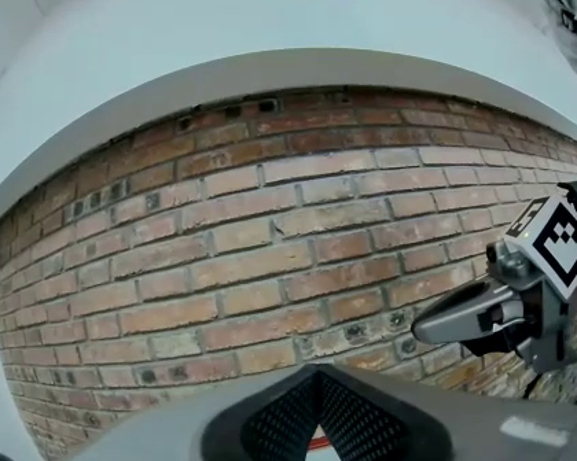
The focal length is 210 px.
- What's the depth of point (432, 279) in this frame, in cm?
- Depth: 37 centimeters.
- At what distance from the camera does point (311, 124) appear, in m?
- The camera is 0.45 meters from point (311, 124).
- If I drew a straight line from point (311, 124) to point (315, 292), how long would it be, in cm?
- About 36 centimeters, straight-line.
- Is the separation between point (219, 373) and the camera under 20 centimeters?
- No
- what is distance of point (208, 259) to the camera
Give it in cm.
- Looks like 39 centimeters.
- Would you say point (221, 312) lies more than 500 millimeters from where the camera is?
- No
